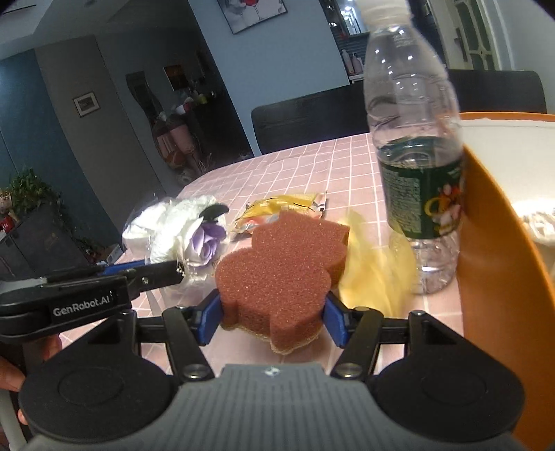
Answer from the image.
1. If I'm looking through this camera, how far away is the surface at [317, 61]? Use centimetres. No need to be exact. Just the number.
156
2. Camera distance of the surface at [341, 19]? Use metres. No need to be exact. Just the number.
1.63
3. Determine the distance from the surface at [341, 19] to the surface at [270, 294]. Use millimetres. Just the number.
2477
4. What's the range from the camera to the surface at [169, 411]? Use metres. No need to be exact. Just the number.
0.04
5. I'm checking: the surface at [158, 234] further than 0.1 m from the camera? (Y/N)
Y.
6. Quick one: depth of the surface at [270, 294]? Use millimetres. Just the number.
138
